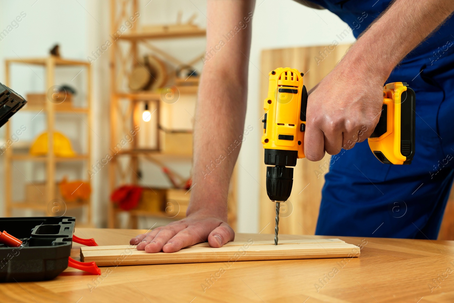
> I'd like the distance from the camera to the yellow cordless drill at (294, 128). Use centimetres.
It's 94 centimetres away.
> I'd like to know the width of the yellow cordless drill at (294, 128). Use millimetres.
I'd say 222 millimetres.
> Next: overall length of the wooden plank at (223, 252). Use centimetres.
39 centimetres.
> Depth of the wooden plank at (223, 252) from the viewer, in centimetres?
The wooden plank at (223, 252) sits about 91 centimetres away.
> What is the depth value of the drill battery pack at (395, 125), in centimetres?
Around 94 centimetres.
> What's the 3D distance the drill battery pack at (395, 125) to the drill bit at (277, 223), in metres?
Straight line: 0.22 metres.
